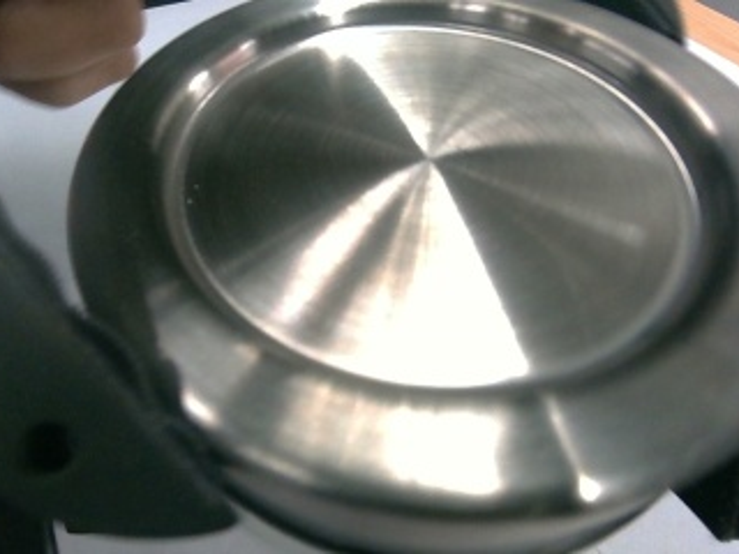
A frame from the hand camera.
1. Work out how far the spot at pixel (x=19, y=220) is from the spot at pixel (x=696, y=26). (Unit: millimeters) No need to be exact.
510 millimetres
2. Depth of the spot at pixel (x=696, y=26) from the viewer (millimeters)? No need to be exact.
418 millimetres
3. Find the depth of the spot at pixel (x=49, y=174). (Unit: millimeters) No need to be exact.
276 millimetres
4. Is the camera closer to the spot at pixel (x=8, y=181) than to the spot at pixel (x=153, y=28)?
yes
